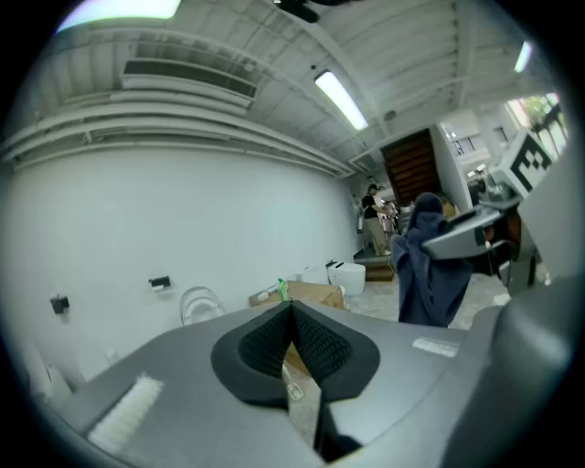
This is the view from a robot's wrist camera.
Query: Work out how much farther the point at (364, 190) lies from the camera than the point at (247, 154) does.
Result: 2.49 m
Query: Could you estimate how far the point at (333, 231) is from the camera?
Result: 2.87 m
Query: Compute the depth of the point at (268, 222) in camera coordinates.
Result: 1.80 m
Query: From the camera's point of view, is the point at (301, 164) more than 1.6 m away?
Result: Yes
Query: What is the depth value of the point at (311, 249)?
Result: 2.28 m
Query: I'd like the distance from the camera to the point at (295, 245).
Result: 2.05 m
Query: Say how far the point at (247, 154) is from the point at (301, 164).
Result: 1.18 m
